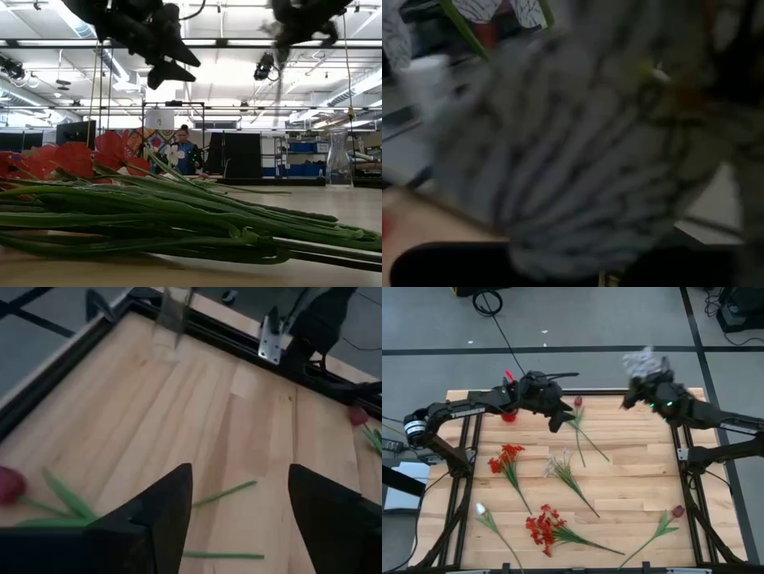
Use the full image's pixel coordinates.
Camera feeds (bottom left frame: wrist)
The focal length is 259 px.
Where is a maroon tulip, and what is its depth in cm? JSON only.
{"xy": [0, 483], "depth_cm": 25.9}
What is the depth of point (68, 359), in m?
0.396
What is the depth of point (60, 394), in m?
0.369
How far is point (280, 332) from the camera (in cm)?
63.4
